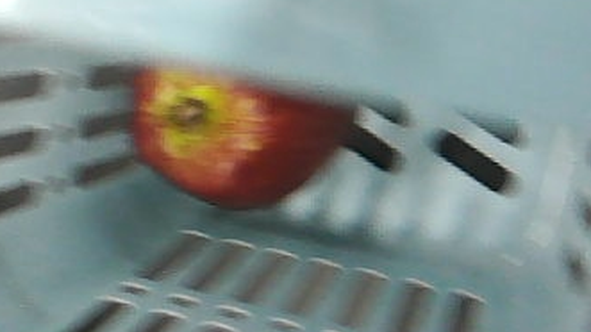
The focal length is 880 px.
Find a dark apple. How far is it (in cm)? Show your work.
Location: (238, 145)
Opposite edges: (134, 119), (322, 166)
Span in pixels = √((322 − 134)² + (166 − 119)²) = 194 px
Physical span ≈ 5.9 cm
Distance = focal length × physical span ÷ span in pixels = 880 × 5.9 ÷ 194 = 26.8 cm
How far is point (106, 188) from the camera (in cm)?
29.2
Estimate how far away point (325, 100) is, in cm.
25.8
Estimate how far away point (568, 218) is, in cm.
29.2
